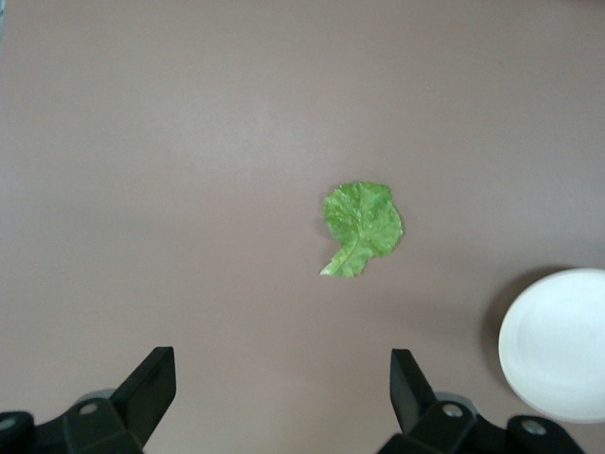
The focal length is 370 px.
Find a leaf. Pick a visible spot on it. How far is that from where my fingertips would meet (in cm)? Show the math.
Where the fingertips would meet: at (282, 369), depth ~ 16.4 cm
Leaf: at (360, 212), depth ~ 57.5 cm
Forward = object depth - fingertip depth = 57.5 - 16.4 = 41.1 cm
Right of the fingertips ~ 9.7 cm
Down from the fingertips ~ -9.2 cm
Straight-line distance = sqrt(forward**2 + right**2 + down**2) = sqrt(41.1**2 + 9.7**2 + (-9.2)**2) = 43.2 cm
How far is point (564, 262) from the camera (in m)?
0.55
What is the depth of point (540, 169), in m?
0.54
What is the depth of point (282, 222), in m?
0.60
